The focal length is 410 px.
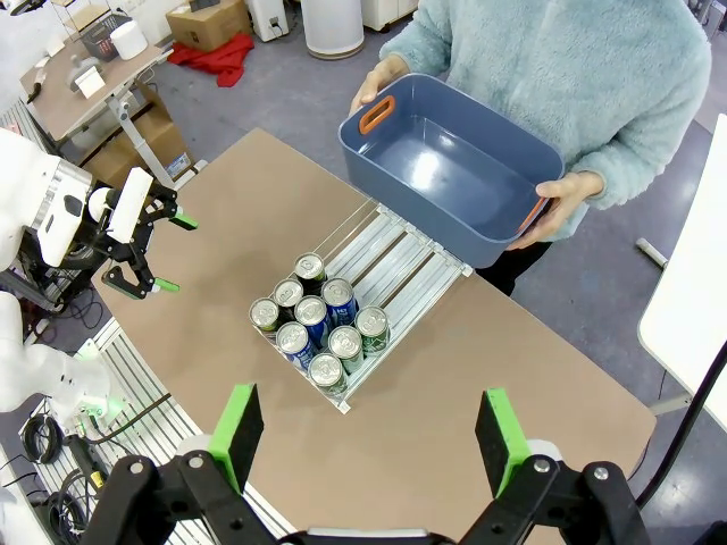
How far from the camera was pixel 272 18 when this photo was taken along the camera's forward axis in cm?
240.8

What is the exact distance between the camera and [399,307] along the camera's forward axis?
78.4cm

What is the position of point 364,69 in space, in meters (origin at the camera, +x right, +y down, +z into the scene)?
(0.010, -1.356, 2.375)

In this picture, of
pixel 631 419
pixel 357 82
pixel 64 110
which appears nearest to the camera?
pixel 631 419

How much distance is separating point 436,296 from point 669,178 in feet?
7.361

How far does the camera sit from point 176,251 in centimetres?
87.9

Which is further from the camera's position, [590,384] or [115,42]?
[115,42]

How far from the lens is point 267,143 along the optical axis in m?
1.000

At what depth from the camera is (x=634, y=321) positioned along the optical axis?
165.9 cm

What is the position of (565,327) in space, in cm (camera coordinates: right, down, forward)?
(91.4, 20.6, 168.4)

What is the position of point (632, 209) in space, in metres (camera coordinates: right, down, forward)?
(1.497, -0.403, 1.902)

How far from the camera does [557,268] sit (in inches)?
70.70

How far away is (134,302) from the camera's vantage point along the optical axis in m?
0.831

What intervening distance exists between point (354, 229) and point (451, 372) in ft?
1.182

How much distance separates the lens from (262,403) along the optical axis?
727 mm

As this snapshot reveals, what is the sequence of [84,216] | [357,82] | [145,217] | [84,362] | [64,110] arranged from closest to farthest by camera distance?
[84,216] < [145,217] < [84,362] < [64,110] < [357,82]

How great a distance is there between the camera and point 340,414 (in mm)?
711

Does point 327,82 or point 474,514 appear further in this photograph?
point 327,82

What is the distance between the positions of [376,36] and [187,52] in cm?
142.0

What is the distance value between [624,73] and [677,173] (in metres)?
2.319

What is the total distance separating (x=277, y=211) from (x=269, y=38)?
2.356m

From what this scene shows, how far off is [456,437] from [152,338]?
64.5 cm

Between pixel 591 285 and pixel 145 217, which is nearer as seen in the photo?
pixel 145 217
